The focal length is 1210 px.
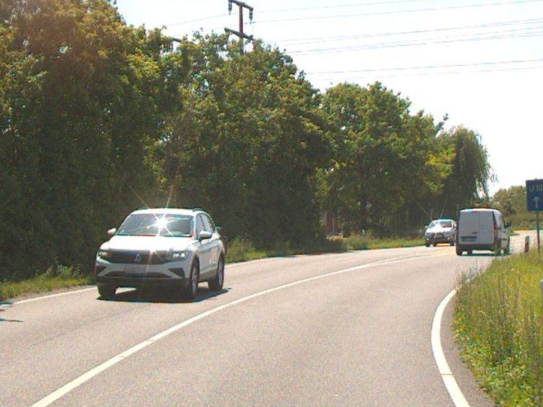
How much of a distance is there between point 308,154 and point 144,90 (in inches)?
852

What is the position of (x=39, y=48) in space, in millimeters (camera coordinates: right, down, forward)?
(-5613, -3567, 29168)

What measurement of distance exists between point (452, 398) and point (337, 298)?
1285 centimetres

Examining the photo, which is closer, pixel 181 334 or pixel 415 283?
pixel 181 334

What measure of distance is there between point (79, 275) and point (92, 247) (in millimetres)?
6329

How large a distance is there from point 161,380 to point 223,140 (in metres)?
35.5

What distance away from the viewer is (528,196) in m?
35.8

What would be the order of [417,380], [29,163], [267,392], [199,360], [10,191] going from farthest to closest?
[29,163] > [10,191] > [199,360] > [417,380] > [267,392]

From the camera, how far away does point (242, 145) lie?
154ft

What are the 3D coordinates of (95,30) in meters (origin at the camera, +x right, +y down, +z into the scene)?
(-4.46, -4.17, 30.60)

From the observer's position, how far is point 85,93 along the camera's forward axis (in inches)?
1157

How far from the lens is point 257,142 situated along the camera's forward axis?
48.5 meters

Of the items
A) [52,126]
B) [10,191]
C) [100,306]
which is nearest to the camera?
[100,306]

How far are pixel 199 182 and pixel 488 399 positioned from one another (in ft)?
110

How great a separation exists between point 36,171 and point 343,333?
13770 millimetres

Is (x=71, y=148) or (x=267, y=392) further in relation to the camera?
(x=71, y=148)

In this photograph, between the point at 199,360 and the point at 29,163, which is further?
the point at 29,163

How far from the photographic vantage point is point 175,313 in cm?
1929

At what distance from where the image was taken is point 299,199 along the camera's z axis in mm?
58244

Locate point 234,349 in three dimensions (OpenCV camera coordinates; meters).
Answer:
(-0.44, 1.69, 14.52)

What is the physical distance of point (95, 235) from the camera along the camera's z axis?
31967mm

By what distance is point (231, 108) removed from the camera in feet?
159

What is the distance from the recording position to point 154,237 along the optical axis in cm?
2319
